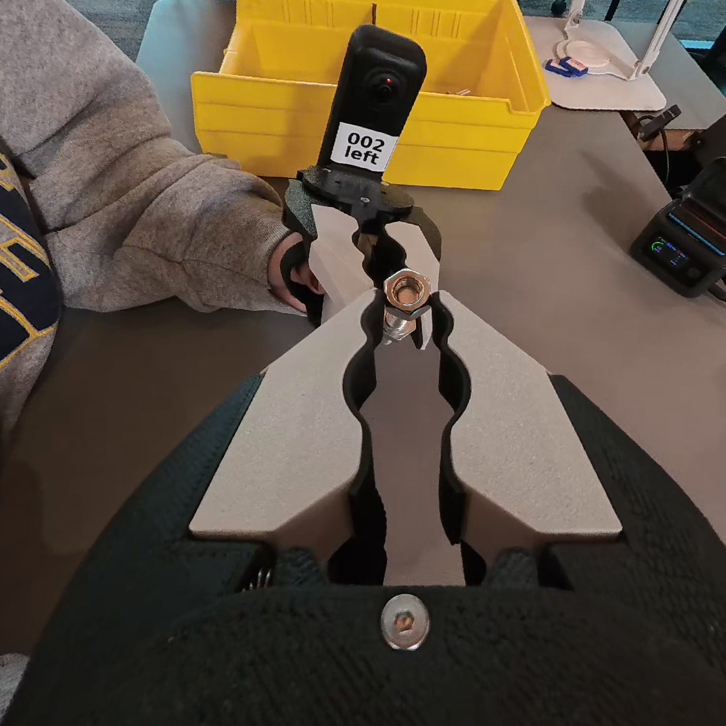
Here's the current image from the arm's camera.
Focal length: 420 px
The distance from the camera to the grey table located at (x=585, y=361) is 0.326 m.
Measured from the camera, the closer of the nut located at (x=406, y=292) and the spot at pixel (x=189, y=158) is the nut located at (x=406, y=292).
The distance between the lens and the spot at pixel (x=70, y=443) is 0.301 m.
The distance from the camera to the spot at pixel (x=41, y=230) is 0.323 m.
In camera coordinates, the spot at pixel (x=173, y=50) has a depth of 0.503 m.
